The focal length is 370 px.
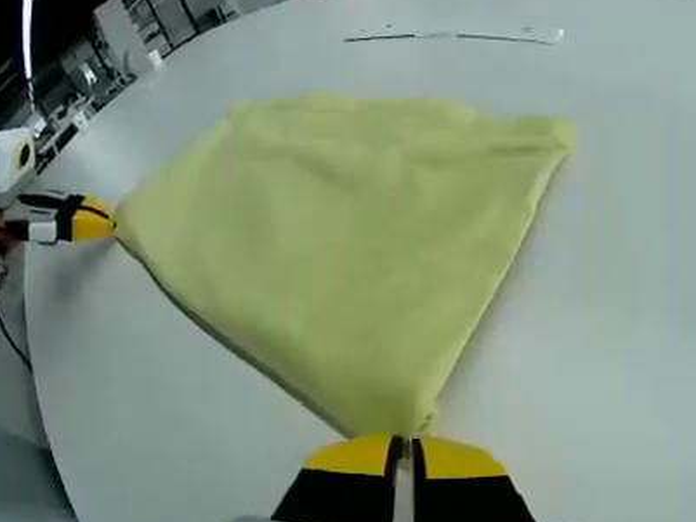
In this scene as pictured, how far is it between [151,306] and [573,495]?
25.7 cm

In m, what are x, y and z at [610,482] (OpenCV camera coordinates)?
(0.086, 0.077, 0.083)

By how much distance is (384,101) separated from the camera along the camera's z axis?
281mm

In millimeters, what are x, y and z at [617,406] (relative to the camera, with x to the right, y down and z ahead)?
(96, 54, 98)

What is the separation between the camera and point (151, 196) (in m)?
0.33

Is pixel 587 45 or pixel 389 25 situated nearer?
pixel 587 45

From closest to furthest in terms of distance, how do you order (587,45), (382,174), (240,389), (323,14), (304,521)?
(304,521)
(240,389)
(382,174)
(587,45)
(323,14)

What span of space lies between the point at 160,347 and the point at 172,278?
5.3 cm

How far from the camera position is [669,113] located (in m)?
0.17

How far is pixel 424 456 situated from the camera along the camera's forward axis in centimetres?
9.3

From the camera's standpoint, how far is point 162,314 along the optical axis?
0.22 meters

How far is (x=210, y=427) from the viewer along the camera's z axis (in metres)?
0.15

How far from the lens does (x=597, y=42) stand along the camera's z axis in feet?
0.87

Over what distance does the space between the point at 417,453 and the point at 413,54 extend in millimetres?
377

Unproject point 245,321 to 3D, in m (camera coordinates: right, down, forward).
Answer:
(-0.054, 0.031, 0.185)

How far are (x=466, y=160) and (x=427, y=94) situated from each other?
0.11 meters

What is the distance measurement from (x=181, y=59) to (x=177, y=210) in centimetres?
111.2

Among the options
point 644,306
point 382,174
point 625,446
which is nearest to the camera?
point 625,446

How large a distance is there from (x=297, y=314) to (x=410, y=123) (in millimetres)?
156

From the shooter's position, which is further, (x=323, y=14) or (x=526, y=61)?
(x=323, y=14)

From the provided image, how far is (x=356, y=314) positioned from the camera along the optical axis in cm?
16.1

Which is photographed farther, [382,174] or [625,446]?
[382,174]

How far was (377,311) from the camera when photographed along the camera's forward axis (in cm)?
15.7
